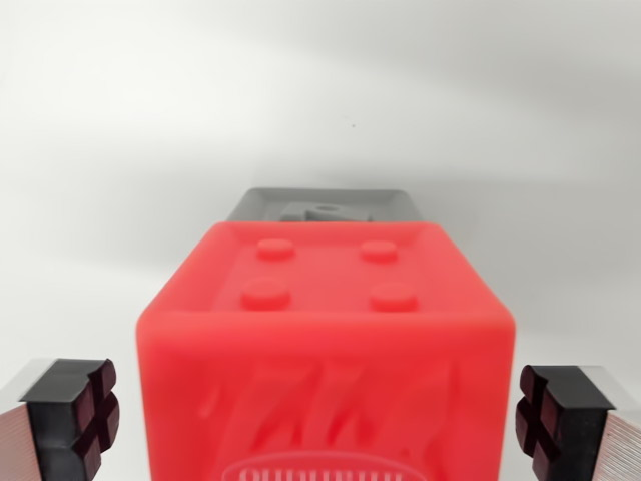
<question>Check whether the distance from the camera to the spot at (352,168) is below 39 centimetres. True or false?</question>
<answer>true</answer>
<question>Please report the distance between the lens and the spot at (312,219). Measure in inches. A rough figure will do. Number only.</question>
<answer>6</answer>
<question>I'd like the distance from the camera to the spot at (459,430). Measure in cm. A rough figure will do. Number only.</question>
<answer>8</answer>
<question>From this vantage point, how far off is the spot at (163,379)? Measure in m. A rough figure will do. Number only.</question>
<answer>0.07</answer>
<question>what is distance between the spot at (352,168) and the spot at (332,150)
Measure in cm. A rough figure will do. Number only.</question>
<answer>1</answer>
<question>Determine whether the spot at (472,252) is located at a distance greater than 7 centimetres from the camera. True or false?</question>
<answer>true</answer>
